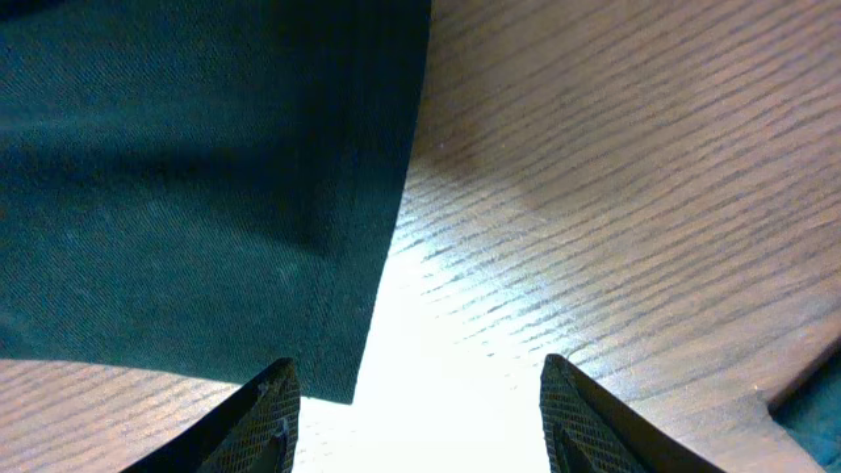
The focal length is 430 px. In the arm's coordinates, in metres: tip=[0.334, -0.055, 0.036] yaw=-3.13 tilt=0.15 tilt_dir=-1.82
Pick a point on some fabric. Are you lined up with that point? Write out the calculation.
Fabric: at (208, 116)
Spot straight below the gripper: (411, 297)
Gap right in the image ≈ -0.057 m
Gap up in the image ≈ 0.059 m
Image right, in the arm's axes = (cos(yaw), sin(yaw)) = (cos(-3.13), sin(-3.13)) = (-1.000, -0.012)
Image up, in the arm's axes = (-sin(yaw), cos(yaw)) = (0.012, -1.000)
Move = gap right · image right + gap up · image up = -0.057 · (-1.000, -0.012) + 0.059 · (0.012, -1.000) = (0.058, -0.058) m
Goal = tip + move = (0.334, -0.055) + (0.058, -0.058) = (0.392, -0.113) m
Distance to move = √(0.058² + (-0.058)²) = 0.082 m
Lined up (within 0.02 m)? 0.082 ≥ 0.02, so no
